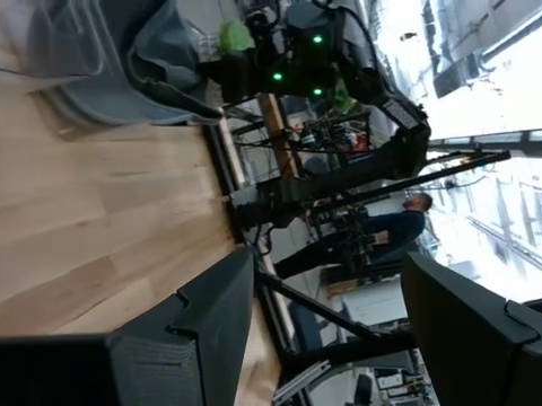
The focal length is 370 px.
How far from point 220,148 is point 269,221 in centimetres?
20.5

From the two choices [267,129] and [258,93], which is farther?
[267,129]

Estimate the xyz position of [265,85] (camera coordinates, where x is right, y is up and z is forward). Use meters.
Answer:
(-0.006, 0.174, 0.544)

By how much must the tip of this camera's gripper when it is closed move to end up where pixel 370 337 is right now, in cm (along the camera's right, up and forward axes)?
(20.6, -28.6, 69.9)

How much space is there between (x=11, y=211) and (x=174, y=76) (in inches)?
12.26

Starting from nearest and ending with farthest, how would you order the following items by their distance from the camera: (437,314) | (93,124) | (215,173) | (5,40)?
1. (437,314)
2. (5,40)
3. (93,124)
4. (215,173)

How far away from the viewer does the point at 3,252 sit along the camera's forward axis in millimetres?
325

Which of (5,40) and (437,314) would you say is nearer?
(437,314)

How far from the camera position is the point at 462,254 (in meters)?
4.911

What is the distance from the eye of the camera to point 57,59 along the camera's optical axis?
1.196ft

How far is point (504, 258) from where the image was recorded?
15.487 feet

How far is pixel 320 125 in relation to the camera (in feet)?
7.794

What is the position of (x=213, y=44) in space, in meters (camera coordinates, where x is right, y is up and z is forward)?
(-0.100, 0.282, 0.663)

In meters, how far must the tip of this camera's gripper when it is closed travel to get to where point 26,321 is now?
0.323

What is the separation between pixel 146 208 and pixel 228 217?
320 mm

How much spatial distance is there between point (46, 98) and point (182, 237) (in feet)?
0.910

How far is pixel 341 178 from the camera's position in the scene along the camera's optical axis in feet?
2.491

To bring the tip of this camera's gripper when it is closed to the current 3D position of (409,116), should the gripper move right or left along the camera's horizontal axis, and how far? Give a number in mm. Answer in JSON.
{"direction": "right", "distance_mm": 213}

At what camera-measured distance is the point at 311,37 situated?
46.4 centimetres

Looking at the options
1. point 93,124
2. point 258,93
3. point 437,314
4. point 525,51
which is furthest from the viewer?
point 525,51

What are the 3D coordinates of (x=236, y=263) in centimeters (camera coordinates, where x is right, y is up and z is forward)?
(-0.8, -1.5, 9.3)

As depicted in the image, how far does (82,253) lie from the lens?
0.405 metres

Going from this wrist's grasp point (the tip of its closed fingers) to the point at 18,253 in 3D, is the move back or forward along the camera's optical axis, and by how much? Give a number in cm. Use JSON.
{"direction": "forward", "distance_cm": 22.9}

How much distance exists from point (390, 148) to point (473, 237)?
497.4 centimetres

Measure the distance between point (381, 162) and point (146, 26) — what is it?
0.473 metres

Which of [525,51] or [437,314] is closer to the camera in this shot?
[437,314]

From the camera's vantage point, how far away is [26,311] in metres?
0.327
